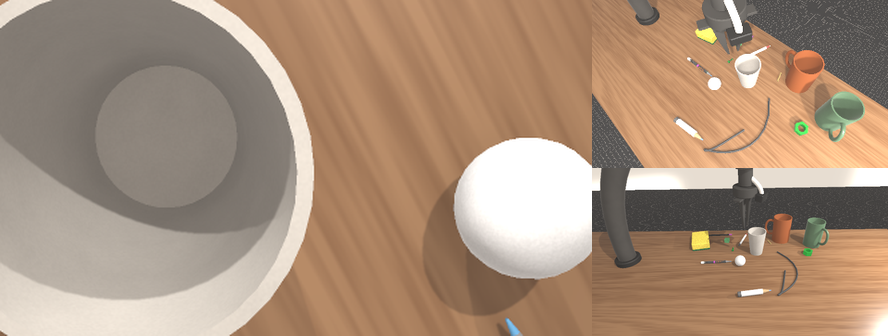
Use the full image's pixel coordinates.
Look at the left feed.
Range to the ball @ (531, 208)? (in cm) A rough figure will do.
19 cm
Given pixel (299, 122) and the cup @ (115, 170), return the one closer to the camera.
pixel (299, 122)
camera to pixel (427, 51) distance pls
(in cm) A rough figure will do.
23 cm
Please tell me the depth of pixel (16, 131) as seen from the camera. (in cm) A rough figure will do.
16 cm
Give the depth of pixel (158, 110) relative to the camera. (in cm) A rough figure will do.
22 cm
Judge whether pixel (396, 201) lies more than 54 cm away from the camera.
no
